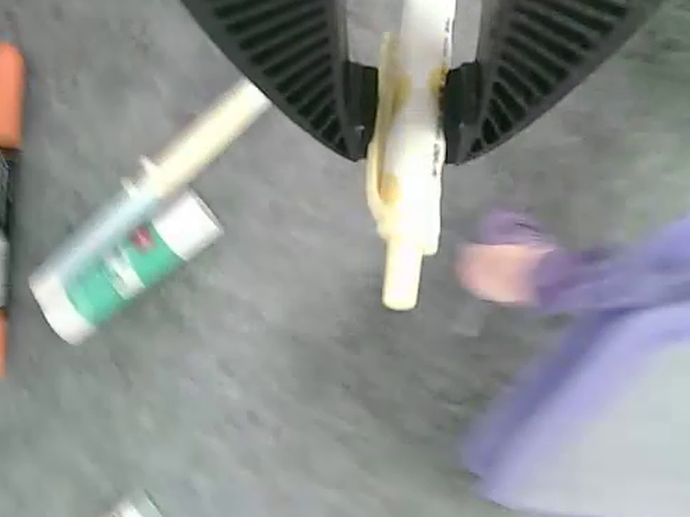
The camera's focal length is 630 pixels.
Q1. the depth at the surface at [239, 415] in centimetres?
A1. Approximately 29.2 centimeters.

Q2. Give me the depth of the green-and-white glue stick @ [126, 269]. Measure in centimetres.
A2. It's roughly 27.5 centimeters from the lens.

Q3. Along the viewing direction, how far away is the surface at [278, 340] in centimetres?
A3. 29.1 centimeters, roughly.

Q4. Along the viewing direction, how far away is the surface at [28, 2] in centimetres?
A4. 28.8 centimeters from the camera.

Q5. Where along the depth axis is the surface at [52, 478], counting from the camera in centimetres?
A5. It's roughly 29.4 centimeters from the lens.

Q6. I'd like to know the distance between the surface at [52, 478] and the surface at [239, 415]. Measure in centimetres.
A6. Approximately 8.9 centimeters.

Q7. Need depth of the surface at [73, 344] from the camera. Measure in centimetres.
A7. 29.3 centimeters.

